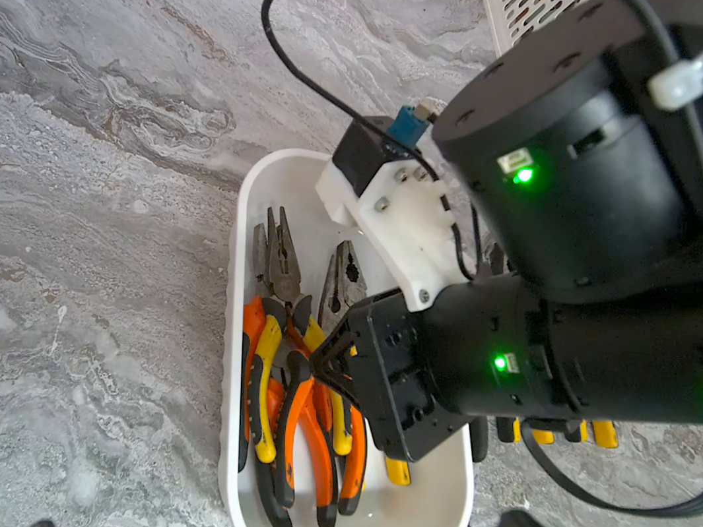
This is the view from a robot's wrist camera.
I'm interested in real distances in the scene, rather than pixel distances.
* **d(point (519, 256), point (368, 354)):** 7.4 centimeters
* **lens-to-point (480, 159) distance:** 13.3 centimeters
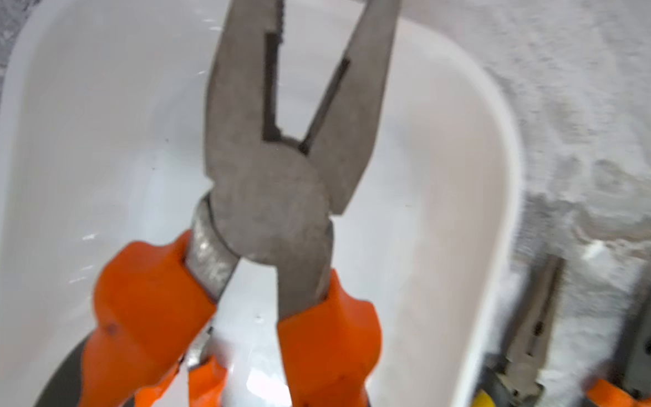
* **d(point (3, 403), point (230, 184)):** 12.8 centimeters
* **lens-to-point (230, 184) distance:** 7.8 centimeters
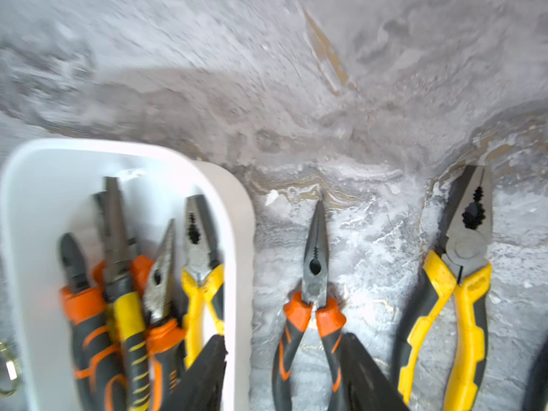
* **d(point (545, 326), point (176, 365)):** 25.6 centimeters
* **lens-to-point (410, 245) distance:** 16.5 centimeters
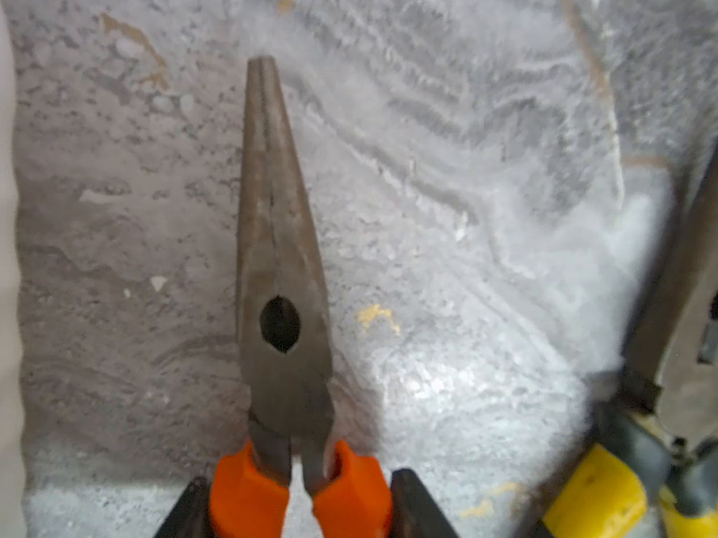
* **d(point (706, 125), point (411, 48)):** 7.0 centimeters
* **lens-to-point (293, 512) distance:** 10.3 centimeters
